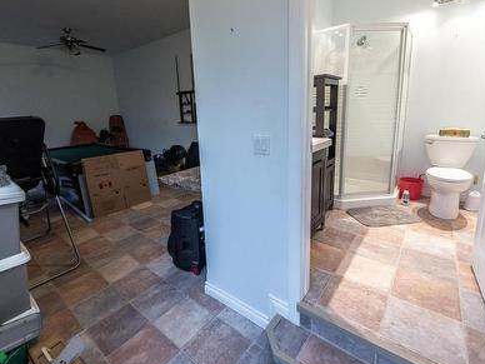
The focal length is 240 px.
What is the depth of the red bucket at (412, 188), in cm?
272.7
